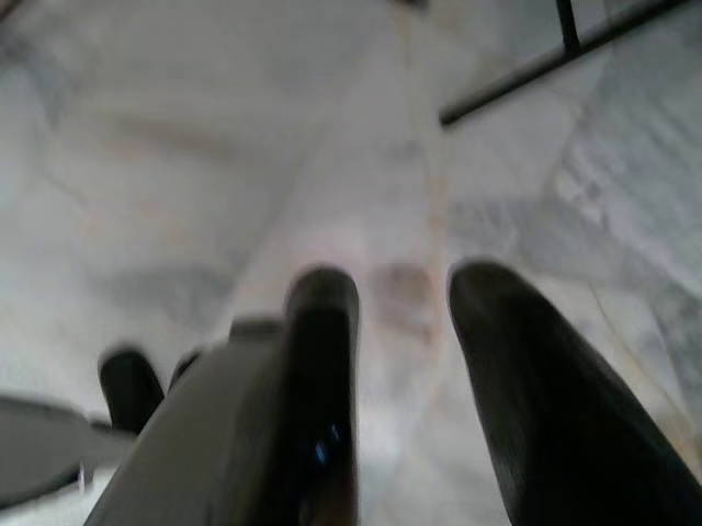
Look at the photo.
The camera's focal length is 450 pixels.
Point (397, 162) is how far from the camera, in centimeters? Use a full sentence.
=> Point (397, 162) lies at roughly 61.9 centimeters from the camera.
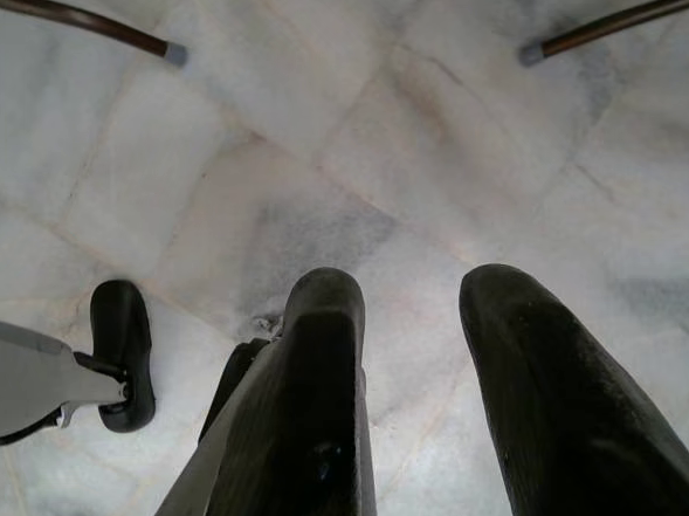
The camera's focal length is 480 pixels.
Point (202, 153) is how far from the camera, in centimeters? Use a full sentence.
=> Point (202, 153) lies at roughly 62.2 centimeters from the camera.
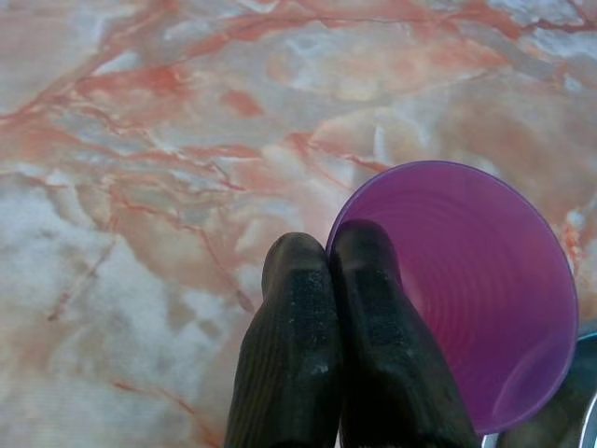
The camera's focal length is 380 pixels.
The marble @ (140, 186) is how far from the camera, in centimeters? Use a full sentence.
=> The marble @ (140, 186) lies at roughly 20.2 centimeters from the camera.
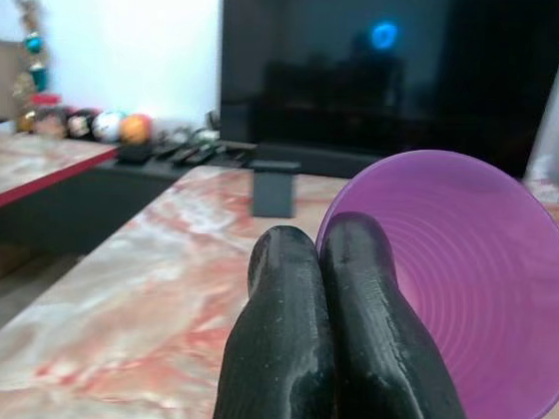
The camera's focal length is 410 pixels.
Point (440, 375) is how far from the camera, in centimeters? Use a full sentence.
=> Point (440, 375) lies at roughly 6.0 centimeters from the camera.
